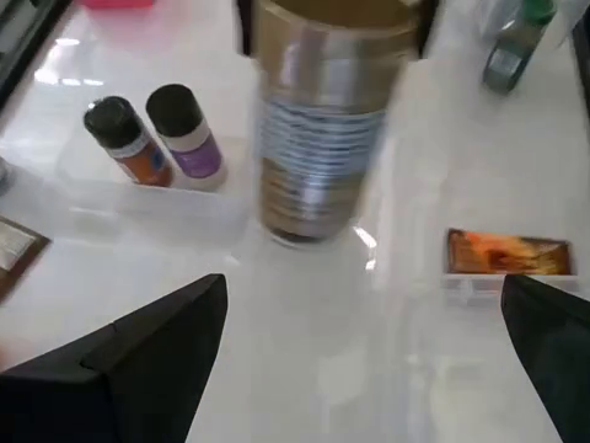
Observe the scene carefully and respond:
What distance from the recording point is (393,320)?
0.370 metres

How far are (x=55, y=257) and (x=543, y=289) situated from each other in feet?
1.536

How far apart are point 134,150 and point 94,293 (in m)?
0.150

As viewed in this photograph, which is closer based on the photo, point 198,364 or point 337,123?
point 198,364

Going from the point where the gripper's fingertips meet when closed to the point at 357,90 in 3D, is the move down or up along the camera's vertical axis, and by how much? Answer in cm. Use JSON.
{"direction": "up", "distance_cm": 6.3}

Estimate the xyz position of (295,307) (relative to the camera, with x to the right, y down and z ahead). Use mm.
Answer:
(1, 83, 387)

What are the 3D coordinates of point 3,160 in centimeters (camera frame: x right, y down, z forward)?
(-32.9, -6.9, 48.0)

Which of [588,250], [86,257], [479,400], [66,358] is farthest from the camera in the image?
[86,257]

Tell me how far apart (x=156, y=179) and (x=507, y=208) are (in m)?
0.374

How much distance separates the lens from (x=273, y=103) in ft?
0.472

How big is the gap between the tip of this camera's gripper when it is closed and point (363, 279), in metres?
0.289

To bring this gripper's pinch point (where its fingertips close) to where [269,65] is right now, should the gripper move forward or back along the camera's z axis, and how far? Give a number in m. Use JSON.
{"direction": "forward", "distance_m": 0.029}

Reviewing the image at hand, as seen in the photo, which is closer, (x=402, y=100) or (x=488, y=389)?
(x=488, y=389)

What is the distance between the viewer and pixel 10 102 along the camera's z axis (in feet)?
1.796

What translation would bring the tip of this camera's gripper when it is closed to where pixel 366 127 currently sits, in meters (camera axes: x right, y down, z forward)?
(0.006, -0.054, 0.034)

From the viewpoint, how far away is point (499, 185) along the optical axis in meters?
0.415

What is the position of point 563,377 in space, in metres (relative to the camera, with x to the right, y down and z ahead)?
(0.056, 0.033, 0.078)

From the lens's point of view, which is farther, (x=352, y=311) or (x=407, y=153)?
(x=407, y=153)

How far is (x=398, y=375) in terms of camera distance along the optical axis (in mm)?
349

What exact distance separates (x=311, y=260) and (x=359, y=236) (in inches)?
2.18

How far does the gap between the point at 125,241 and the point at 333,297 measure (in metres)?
0.229

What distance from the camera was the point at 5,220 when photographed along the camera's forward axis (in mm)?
459

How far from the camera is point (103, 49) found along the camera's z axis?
1.890ft

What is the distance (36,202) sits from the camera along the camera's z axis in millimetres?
474

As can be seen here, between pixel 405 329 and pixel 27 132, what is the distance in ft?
1.662

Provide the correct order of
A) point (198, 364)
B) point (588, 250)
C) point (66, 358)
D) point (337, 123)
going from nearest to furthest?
point (66, 358), point (198, 364), point (337, 123), point (588, 250)

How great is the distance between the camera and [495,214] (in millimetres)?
402
